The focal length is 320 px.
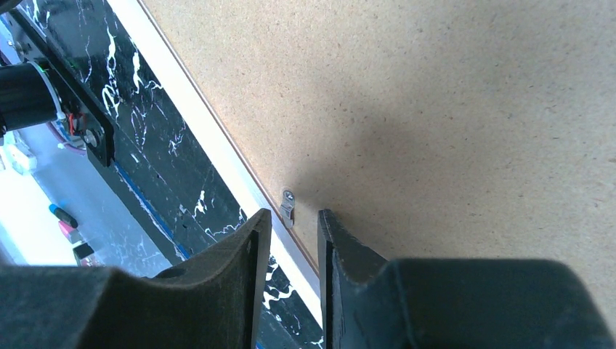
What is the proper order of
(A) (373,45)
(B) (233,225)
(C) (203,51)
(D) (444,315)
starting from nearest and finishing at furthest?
(D) (444,315) < (A) (373,45) < (C) (203,51) < (B) (233,225)

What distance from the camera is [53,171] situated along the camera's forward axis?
1.931ft

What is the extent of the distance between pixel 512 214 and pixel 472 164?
0.066ft

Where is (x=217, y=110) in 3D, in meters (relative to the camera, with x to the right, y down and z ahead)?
(-0.050, -0.037, 0.172)

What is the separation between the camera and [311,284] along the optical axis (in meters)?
0.182

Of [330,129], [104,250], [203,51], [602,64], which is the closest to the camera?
[602,64]

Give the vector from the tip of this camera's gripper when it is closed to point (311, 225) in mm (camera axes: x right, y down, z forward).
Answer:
(9, 7, 14)

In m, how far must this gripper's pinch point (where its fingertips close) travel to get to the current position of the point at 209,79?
0.084

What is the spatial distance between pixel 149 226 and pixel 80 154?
6.49 inches

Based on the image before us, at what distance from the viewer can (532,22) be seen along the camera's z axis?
0.078 m

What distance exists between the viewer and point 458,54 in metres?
0.090

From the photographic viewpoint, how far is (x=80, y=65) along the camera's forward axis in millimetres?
293

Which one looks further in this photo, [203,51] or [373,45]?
[203,51]

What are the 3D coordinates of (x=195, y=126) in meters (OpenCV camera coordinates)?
(-0.068, -0.031, 0.190)

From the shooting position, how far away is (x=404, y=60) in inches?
3.94

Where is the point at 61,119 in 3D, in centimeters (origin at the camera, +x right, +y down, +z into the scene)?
(-27.5, -6.5, 34.7)

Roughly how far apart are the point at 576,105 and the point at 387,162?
57mm

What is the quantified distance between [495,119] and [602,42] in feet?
0.090

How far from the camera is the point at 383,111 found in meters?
0.112

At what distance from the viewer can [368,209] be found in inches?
5.30

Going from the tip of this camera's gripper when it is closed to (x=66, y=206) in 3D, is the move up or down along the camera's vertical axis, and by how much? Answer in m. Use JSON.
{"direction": "down", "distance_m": 0.044}

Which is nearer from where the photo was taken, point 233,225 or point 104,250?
point 233,225

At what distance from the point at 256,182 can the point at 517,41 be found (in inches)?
5.22

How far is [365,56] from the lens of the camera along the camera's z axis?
0.352 feet

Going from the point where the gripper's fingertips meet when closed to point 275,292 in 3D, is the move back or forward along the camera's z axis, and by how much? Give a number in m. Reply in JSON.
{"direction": "forward", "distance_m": 0.089}

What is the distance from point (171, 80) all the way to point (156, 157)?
107mm

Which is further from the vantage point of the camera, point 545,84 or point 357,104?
point 357,104
